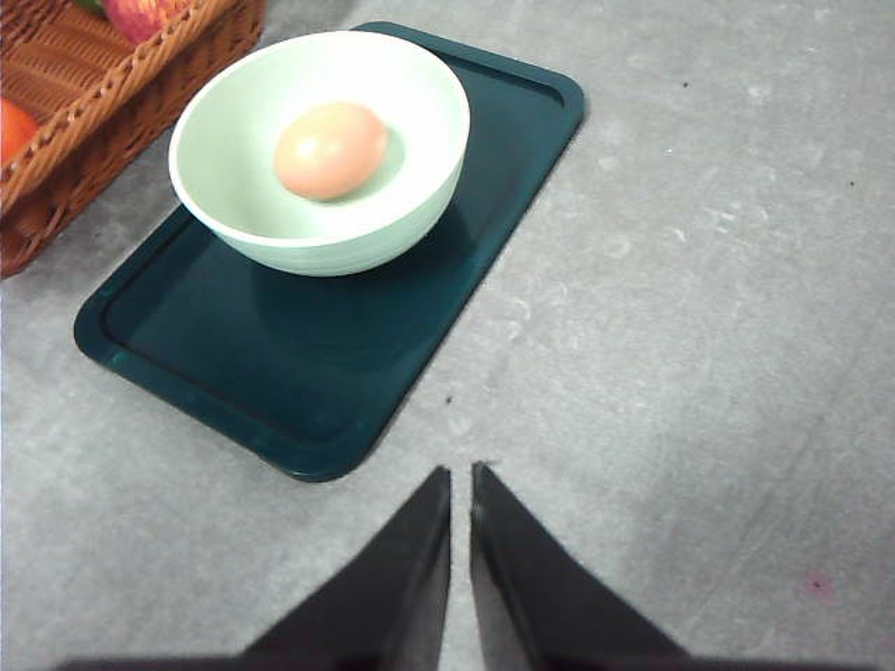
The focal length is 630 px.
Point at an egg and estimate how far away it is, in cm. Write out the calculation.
Position in the image: (329, 150)
Edge pixels: (284, 185), (377, 116)
Apparent size = sqrt((377 - 284)**2 + (185 - 116)**2) = 116 px
Physical size ~ 5.7 cm
Depth = focal length * physical size / apparent size = 630 * 5.7 / 116 = 31.0 cm
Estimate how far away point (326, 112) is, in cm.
31.8
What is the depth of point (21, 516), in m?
0.26
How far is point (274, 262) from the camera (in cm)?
26.5
